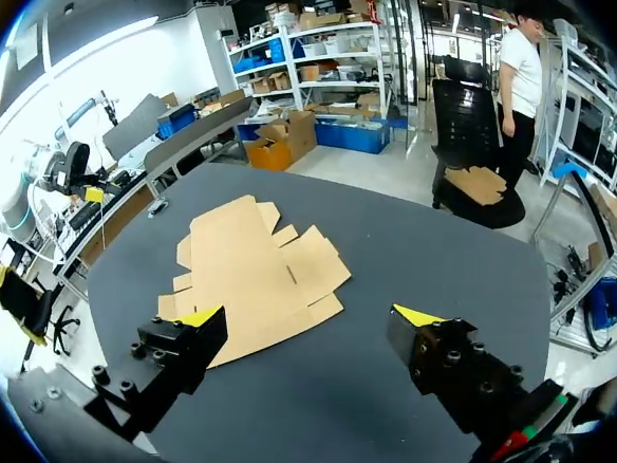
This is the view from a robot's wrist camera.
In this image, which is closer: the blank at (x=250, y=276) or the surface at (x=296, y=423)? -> surface at (x=296, y=423)
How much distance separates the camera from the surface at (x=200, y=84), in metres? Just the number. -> 2.67
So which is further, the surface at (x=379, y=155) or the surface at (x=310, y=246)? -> surface at (x=379, y=155)
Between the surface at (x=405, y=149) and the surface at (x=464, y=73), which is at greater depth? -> surface at (x=405, y=149)
